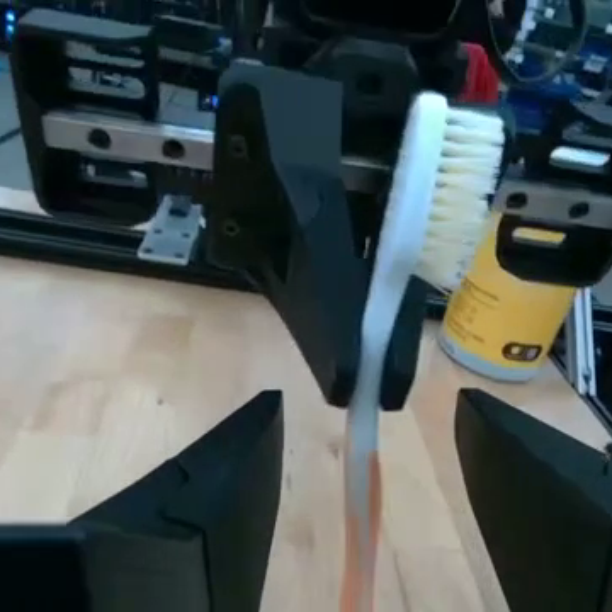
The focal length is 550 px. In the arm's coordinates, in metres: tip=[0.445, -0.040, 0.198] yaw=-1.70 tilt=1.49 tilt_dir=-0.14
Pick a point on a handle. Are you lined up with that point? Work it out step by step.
Handle: pixel (361, 495)
Spot straight below the gripper: (366, 407)
Offset right in the picture ≈ 0.002 m
Offset up in the picture ≈ -0.007 m
Picture right, in the arm's axes = (cos(yaw), sin(yaw)) = (cos(-1.70), sin(-1.70)) = (-0.129, -0.992)
Picture up, in the arm's axes = (-sin(yaw), cos(yaw)) = (0.992, -0.129)
Move = offset right × picture right + offset up × picture up = 0.002 × (-0.129, -0.992) + (-0.007) × (0.992, -0.129) = (-0.007, -0.001) m
Target = tip + move = (0.445, -0.040) + (-0.007, -0.001) = (0.438, -0.041) m
Length of the move = √((-0.007)² + (-0.001)²) = 0.007 m
Lined up (within 0.02 m)? 0.007 < 0.02, so yes
